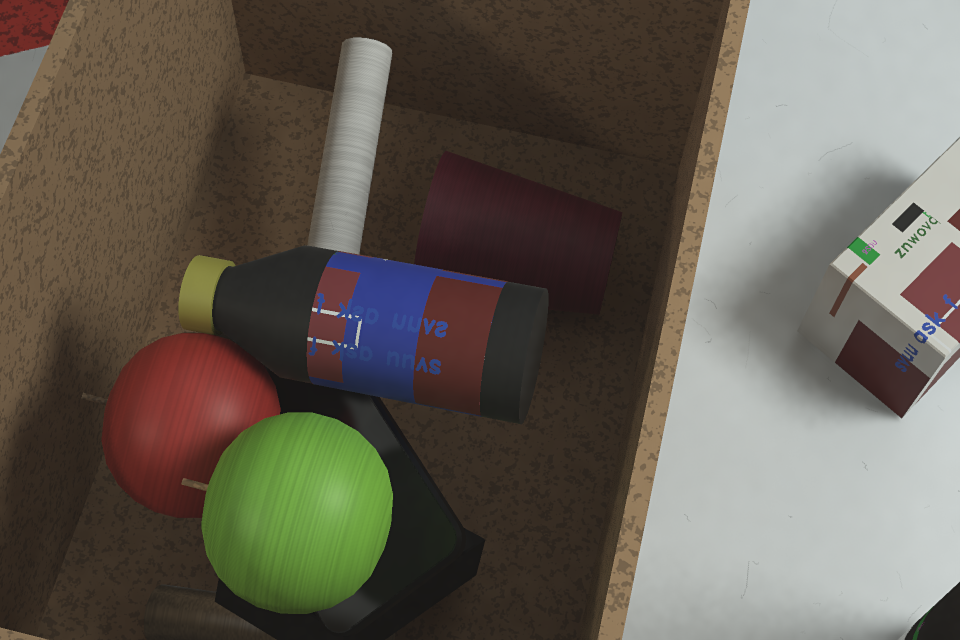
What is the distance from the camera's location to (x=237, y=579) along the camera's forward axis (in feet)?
1.745

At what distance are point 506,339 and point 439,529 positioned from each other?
0.291 feet

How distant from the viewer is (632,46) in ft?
2.440

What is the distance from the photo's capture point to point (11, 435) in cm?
62.1

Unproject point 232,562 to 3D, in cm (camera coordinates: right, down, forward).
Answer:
(-8.6, 8.4, 52.9)

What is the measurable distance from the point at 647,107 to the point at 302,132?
0.618 ft

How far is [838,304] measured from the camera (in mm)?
740

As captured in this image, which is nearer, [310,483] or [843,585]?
[310,483]

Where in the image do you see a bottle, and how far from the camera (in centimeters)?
(377, 327), 56.5 centimeters

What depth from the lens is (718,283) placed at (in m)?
0.799

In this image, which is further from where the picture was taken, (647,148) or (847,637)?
(647,148)

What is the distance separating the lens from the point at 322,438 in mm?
536

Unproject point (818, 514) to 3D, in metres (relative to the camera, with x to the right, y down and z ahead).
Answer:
(0.165, 0.095, 0.745)

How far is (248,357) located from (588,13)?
9.98 inches

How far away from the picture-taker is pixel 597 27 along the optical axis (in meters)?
0.737

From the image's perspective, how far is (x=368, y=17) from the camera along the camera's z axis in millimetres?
774

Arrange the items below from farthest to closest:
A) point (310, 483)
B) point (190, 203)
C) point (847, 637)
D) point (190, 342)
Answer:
point (190, 203), point (847, 637), point (190, 342), point (310, 483)

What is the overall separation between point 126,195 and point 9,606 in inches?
7.43
